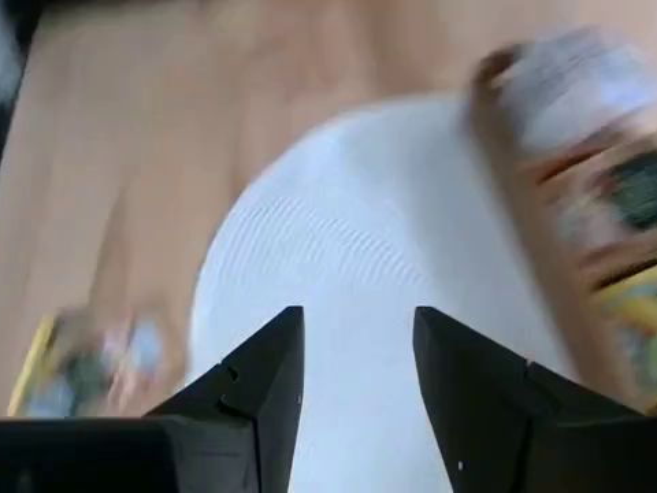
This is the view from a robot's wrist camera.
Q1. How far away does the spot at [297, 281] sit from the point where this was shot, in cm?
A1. ~31.3 cm

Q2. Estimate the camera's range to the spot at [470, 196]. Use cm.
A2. ~32.8 cm

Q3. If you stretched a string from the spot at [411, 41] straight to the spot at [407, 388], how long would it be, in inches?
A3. ~12.1 in

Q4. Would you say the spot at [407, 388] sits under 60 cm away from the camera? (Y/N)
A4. Y

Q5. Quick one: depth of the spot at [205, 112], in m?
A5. ~0.394 m

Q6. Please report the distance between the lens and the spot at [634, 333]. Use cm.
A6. ~23.5 cm

